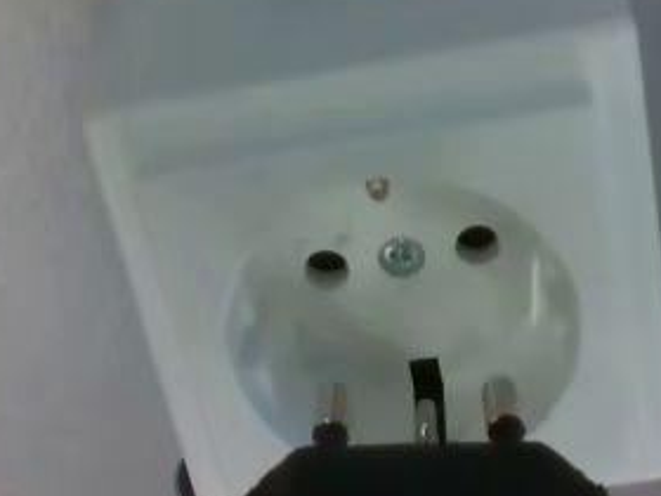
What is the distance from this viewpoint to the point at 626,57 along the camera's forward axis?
0.149m

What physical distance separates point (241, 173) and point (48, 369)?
0.085m

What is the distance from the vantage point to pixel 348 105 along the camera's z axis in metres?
0.152

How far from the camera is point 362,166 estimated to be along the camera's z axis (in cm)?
15.3

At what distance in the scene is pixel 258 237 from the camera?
6.21 inches

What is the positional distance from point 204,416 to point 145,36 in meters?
0.045

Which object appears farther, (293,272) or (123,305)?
(123,305)

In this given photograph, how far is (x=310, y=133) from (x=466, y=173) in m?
0.017

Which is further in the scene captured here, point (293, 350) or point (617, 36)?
point (293, 350)

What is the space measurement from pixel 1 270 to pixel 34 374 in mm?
19

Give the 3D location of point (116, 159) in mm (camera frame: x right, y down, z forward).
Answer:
(-23, -9, 156)

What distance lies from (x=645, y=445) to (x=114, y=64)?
0.075 metres

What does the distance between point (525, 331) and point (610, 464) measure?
1.8 centimetres

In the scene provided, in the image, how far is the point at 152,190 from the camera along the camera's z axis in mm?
156

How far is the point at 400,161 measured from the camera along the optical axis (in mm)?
152

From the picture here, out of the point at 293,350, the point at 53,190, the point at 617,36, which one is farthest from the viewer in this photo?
the point at 53,190

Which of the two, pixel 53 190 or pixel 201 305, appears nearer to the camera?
pixel 201 305

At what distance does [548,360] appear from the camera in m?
0.169

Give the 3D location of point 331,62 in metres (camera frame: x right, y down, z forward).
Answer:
(0.000, -0.020, 0.155)

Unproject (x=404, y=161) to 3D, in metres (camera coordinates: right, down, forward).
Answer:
(0.008, -0.009, 0.152)

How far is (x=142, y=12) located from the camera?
180mm

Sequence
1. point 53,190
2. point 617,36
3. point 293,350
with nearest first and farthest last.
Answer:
point 617,36 < point 293,350 < point 53,190

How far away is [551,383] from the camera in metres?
0.167
